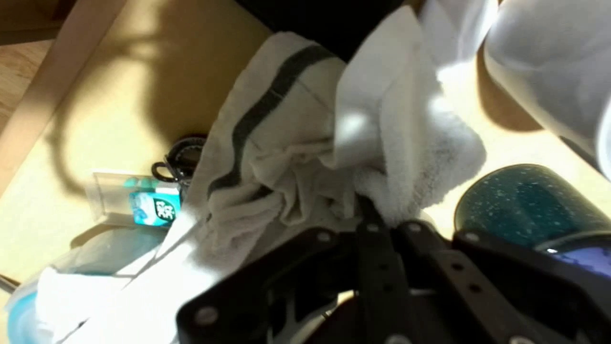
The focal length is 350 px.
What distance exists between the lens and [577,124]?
0.581 feet

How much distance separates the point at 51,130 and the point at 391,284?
28.4 cm

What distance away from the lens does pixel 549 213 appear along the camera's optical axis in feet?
0.80

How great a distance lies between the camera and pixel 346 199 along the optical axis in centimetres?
16.9

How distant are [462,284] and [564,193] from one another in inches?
8.79

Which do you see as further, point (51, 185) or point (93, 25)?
point (51, 185)

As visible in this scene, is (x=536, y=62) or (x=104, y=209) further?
(x=104, y=209)

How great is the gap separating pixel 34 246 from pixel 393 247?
1.182ft

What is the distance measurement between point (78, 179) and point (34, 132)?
0.05 meters

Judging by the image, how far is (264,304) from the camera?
9.1 centimetres

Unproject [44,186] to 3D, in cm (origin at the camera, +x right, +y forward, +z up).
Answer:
(-22.1, 29.3, -1.1)

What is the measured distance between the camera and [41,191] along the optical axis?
29.5cm

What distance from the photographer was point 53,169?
0.28m

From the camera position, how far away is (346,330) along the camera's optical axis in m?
0.08

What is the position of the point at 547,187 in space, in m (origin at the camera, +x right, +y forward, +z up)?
(0.180, 0.264, -0.011)

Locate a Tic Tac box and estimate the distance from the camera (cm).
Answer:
(153, 208), 29.0 cm

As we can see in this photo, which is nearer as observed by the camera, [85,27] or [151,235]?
[85,27]

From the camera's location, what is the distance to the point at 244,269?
103 mm
